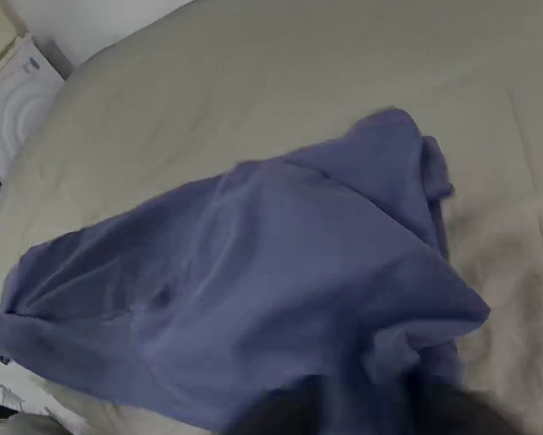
Is the spot at [248, 52] less than 0.7 m from the camera? Yes or no?
Yes

Of the spot at [197, 75] and the spot at [391, 105], is the latter farther from the camera? Yes or no?
No

i need the depth for the spot at [239, 64]
No need to be exact.
0.42 m

How far does the camera sit from the spot at [188, 114]? No need to be exact.
0.40 m

Need depth of the spot at [526, 37] from the camera. No need to be exact.
0.22 m

depth of the spot at [128, 175]
No need to be exact.
0.39 m

